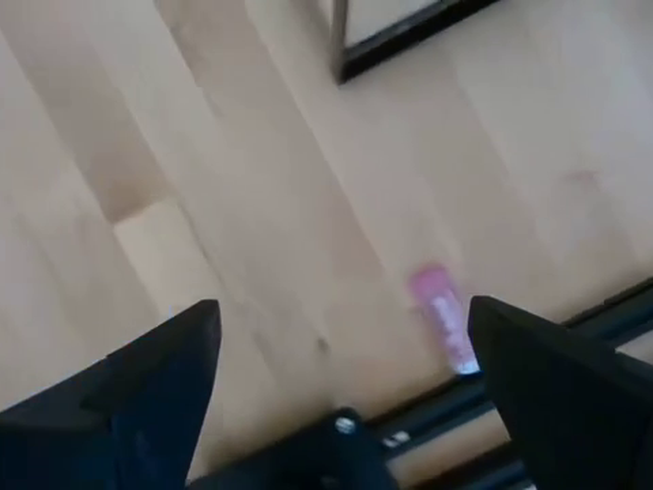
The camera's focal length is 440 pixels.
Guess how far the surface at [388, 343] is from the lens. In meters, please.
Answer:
Depth: 0.287 m.
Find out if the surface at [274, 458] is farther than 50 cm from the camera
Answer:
no
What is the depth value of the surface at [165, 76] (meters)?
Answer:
About 0.271 m from the camera.
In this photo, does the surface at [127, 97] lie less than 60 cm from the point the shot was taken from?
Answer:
yes
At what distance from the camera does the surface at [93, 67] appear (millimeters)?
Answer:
Its depth is about 271 mm.
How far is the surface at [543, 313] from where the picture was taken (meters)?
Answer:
Looks like 0.284 m.
